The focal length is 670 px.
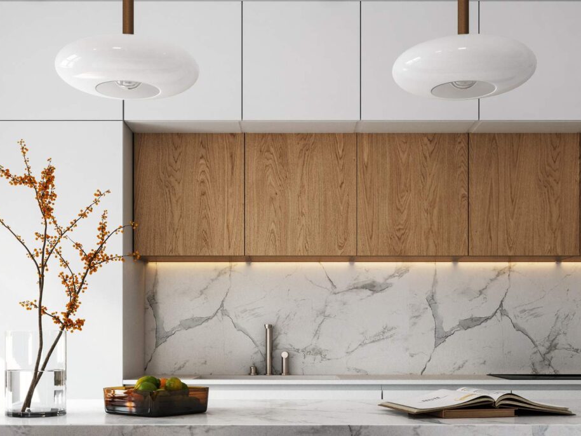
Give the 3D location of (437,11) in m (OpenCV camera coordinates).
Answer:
(0.73, -1.02, 3.32)

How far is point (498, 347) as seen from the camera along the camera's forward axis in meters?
3.71

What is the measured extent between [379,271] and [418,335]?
416mm

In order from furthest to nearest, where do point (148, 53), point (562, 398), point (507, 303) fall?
point (507, 303) > point (562, 398) > point (148, 53)

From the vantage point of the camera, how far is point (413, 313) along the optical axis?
3.75 m

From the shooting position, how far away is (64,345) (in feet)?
5.98

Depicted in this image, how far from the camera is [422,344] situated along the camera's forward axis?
3.72 m

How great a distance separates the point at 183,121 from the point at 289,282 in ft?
3.59

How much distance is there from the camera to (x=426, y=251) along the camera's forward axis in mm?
3441

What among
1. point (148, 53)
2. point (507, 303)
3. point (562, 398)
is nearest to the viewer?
point (148, 53)

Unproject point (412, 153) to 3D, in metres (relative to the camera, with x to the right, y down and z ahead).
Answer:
(0.63, -0.33, 3.48)

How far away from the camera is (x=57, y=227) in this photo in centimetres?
186

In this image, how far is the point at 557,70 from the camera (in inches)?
131

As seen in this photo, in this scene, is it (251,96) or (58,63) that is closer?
(58,63)

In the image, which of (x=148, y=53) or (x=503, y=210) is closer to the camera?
(x=148, y=53)

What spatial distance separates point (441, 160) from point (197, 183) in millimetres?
1271

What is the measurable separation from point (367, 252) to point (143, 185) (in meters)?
1.20

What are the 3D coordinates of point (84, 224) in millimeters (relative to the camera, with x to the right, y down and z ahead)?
(-997, 32, 3246)

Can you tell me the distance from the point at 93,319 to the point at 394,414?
6.07 feet

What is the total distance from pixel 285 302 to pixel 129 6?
2316 millimetres

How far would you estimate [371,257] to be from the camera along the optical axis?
3.52m

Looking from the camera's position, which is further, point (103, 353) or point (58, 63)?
point (103, 353)

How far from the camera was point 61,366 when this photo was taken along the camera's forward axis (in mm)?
1790
